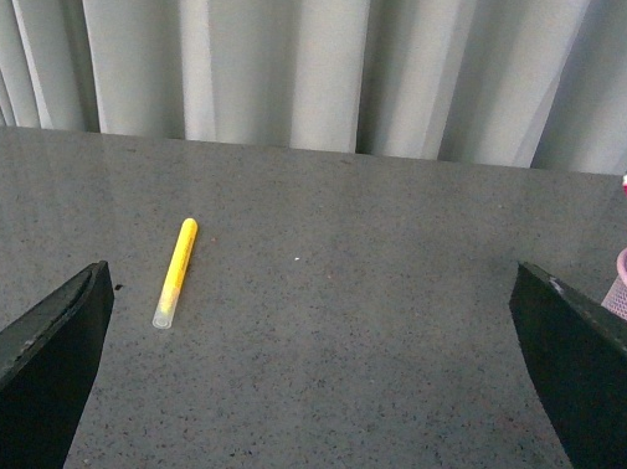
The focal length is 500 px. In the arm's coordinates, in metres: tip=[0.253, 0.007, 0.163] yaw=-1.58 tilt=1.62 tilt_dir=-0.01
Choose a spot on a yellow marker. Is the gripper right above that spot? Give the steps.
Yellow marker: at (166, 307)
Going straight down, the gripper lands: below the image
Offset right in the image ~ -0.080 m
Offset up in the image ~ 0.235 m
Image right, in the arm's axes = (cos(yaw), sin(yaw)) = (cos(-1.58), sin(-1.58)) = (-0.009, -1.000)
Image up, in the arm's axes = (-sin(yaw), cos(yaw)) = (1.000, -0.009)
Move = offset right * image right + offset up * image up = -0.080 * (-0.009, -1.000) + 0.235 * (1.000, -0.009) = (0.236, 0.078) m
Target = tip + move = (0.253, 0.007) + (0.236, 0.078) = (0.489, 0.085) m
Distance to move = sqrt(0.236**2 + 0.078**2) = 0.249 m
Lined up (within 0.02 m)? 0.249 >= 0.02, so no
